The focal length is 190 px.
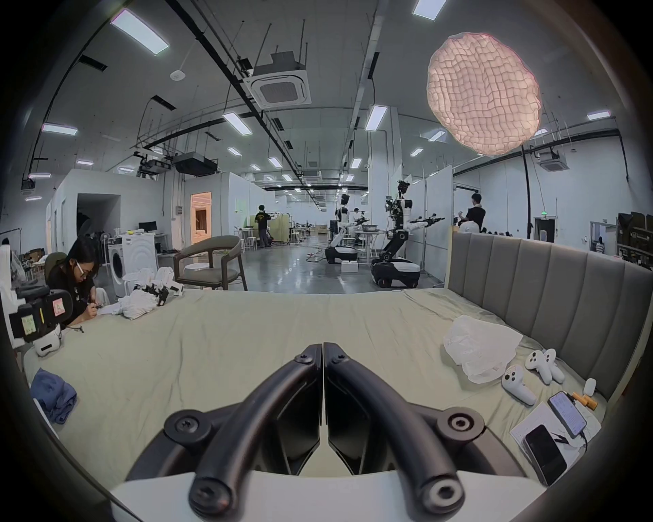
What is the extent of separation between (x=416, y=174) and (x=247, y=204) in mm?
6983

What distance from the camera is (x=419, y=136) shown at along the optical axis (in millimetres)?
5512

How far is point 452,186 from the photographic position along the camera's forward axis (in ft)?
7.075

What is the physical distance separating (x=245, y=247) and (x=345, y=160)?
516.3 cm

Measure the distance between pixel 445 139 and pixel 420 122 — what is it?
1276 mm

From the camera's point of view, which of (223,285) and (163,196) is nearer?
(223,285)

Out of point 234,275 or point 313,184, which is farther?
point 313,184

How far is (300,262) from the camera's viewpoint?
444.4cm

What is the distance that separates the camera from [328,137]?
6.351 meters

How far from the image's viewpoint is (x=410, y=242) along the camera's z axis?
392.8cm

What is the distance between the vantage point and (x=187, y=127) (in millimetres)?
4320

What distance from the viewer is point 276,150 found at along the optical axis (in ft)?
21.590

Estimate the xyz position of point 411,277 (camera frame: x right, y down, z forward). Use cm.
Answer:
(116.4, 22.1, 249.7)

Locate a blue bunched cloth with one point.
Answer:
(54, 392)

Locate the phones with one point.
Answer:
(568, 413)

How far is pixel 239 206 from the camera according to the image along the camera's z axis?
22.411 ft

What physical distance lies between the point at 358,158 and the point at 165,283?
6.986 metres

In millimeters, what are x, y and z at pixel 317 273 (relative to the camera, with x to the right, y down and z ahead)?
(-176, 212, 3509)

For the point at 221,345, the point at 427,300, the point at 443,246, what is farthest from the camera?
the point at 443,246
